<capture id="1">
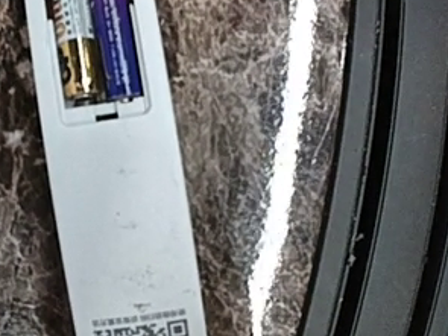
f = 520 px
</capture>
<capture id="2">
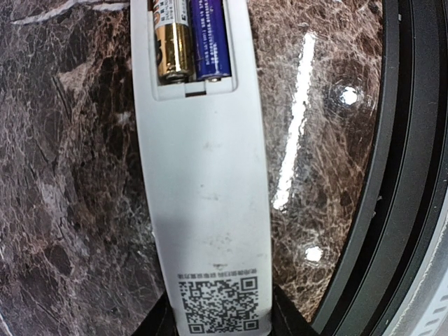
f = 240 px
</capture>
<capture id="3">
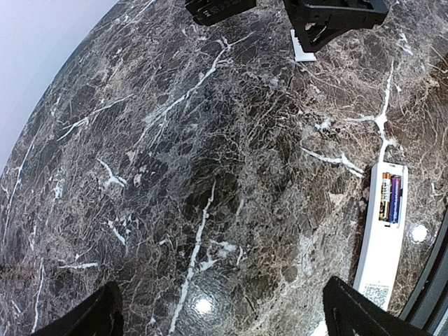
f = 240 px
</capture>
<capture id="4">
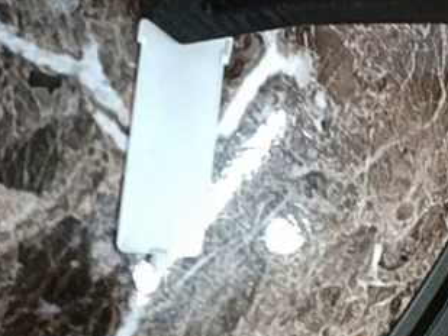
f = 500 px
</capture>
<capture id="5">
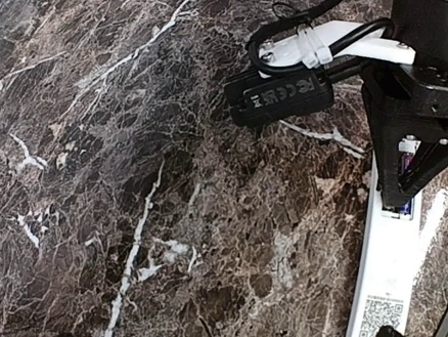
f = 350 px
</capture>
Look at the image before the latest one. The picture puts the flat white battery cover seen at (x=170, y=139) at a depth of thirteen centimetres.
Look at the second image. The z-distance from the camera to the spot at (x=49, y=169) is nine centimetres.
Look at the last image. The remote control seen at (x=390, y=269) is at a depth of twenty centimetres.
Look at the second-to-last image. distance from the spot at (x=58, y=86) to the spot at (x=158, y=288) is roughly six centimetres
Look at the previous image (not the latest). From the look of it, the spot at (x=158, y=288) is thirteen centimetres from the camera.
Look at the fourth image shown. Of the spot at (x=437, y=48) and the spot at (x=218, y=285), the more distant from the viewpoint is the spot at (x=437, y=48).
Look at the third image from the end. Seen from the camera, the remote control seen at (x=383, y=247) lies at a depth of seventeen centimetres.
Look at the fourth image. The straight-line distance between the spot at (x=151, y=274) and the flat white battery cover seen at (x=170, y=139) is four centimetres.
